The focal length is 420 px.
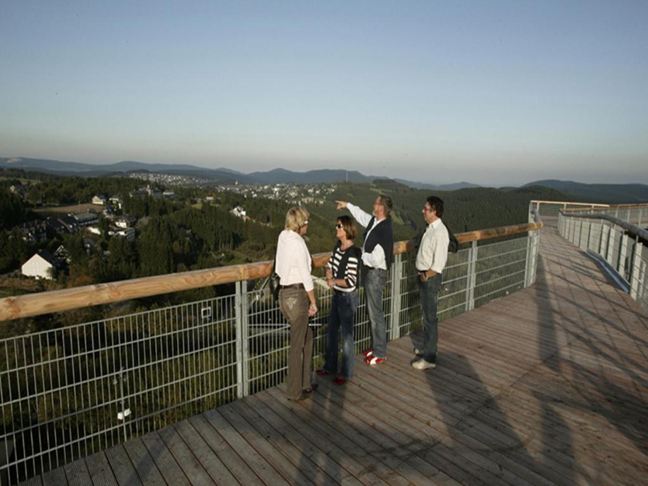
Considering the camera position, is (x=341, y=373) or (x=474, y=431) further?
(x=341, y=373)

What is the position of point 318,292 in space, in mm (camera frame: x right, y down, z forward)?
(-50, 463, 3947)

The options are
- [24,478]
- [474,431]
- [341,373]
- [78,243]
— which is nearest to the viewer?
[24,478]

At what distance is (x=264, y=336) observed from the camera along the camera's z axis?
138 inches

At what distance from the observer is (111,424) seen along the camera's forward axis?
117 inches

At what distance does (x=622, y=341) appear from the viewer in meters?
5.07

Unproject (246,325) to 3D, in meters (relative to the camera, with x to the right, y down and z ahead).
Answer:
(-0.63, 0.67, 3.41)

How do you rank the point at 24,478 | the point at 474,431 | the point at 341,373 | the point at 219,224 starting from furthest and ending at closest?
the point at 219,224 → the point at 341,373 → the point at 474,431 → the point at 24,478

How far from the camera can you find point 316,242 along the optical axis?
184 feet

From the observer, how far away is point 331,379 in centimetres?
391

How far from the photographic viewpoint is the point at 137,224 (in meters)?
79.8

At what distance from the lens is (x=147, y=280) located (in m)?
2.80

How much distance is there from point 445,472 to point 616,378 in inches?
98.2

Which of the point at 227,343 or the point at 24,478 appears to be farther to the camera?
the point at 227,343

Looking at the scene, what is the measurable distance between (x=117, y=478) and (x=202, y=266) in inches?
2381

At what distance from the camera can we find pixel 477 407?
3.44 metres

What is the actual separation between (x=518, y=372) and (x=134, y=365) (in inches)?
136

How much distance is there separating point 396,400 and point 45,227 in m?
87.5

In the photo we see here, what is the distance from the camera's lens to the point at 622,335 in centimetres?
527

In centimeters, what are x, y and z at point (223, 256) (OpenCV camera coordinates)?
(-1793, 242, 7519)

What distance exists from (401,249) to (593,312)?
3.73m

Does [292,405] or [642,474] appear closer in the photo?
[642,474]

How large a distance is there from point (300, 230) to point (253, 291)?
673 mm
